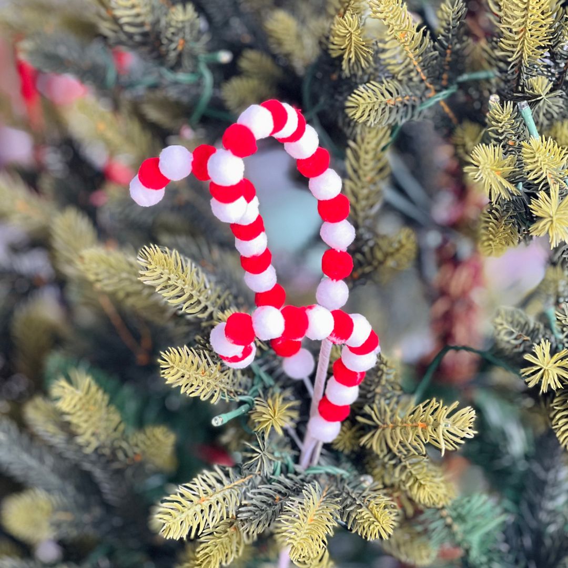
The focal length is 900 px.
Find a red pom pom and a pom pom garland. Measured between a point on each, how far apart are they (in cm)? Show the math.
Red pom pom: at (240, 140), depth ≈ 58.2 cm
Pom pom garland: at (257, 255), depth ≈ 62.7 cm
Offset across the image ≈ 7.4 cm
Depth offset = 62.7 - 58.2 = 4.5 cm
Straight-line distance = sqrt(offset across the image^2 + depth offset^2) = sqrt(7.4^2 + 4.5^2) = 8.7 cm
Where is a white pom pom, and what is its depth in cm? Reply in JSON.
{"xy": [225, 168], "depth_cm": 58.0}
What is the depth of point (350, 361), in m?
0.638
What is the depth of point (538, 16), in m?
0.625
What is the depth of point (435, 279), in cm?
90.8
